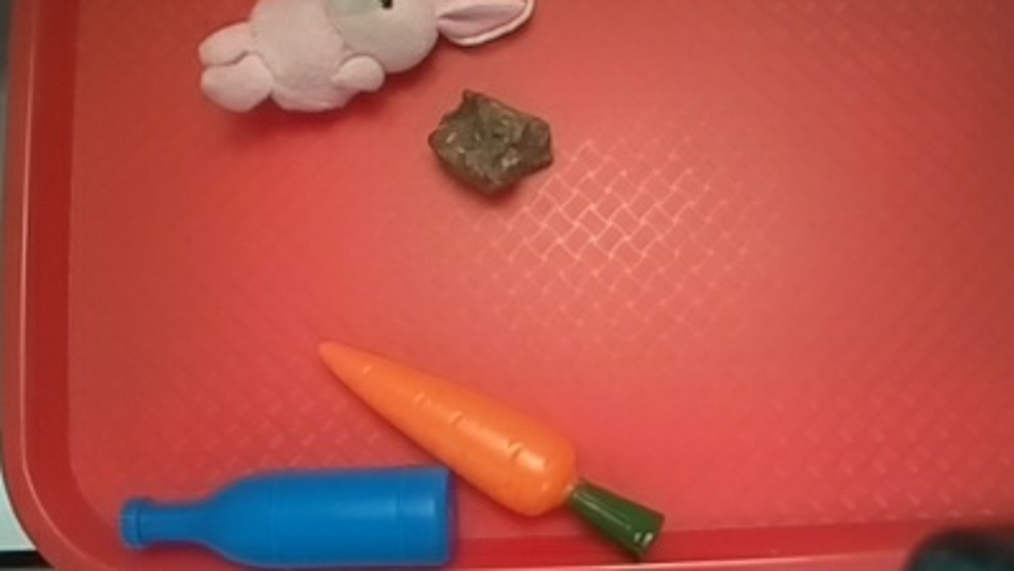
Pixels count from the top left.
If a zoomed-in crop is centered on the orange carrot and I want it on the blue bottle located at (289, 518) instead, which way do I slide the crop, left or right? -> Left
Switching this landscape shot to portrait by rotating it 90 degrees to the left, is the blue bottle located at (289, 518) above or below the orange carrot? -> Below
